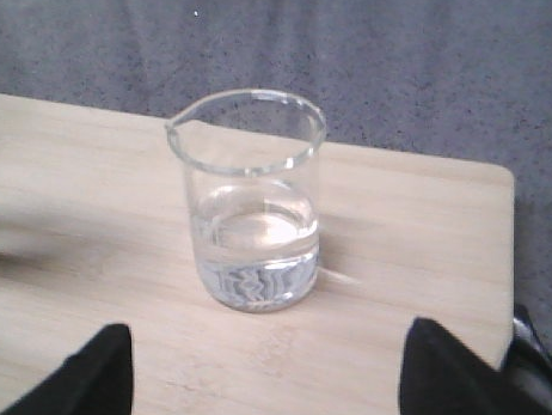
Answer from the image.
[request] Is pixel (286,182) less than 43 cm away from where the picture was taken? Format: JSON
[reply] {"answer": true}
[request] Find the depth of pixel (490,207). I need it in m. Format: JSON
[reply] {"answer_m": 0.239}
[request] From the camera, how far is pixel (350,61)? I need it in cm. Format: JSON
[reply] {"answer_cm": 40.5}
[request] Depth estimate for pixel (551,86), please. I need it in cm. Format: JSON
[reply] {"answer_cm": 36.4}
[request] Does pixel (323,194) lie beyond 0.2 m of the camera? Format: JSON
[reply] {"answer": true}
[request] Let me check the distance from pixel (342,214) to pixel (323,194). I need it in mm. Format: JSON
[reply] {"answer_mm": 16}
